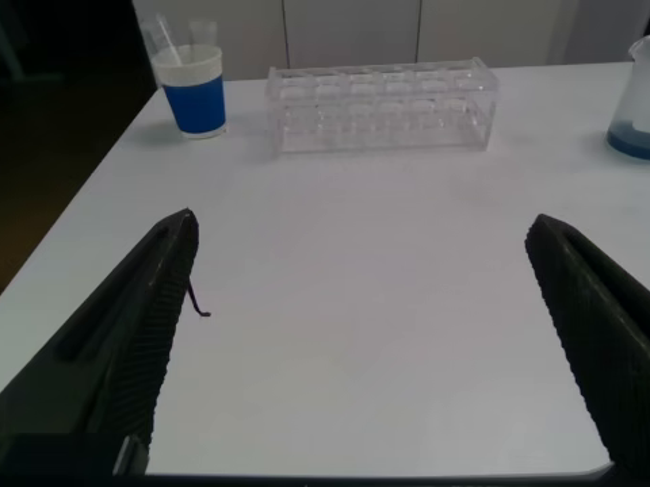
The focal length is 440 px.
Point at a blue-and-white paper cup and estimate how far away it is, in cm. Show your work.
Position in the image: (191, 80)
Opposite edges: (186, 46), (191, 137)
Size in pixels = sqrt((191 - 186)^2 + (137 - 46)^2) = 91 px
Physical size ≈ 10.4 cm
Distance from the camera = focal length * physical size / size in pixels = 440 * 10.4 / 91 = 50.3 cm
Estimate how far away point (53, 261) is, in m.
0.378
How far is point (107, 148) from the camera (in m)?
2.215
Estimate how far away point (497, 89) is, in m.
0.444
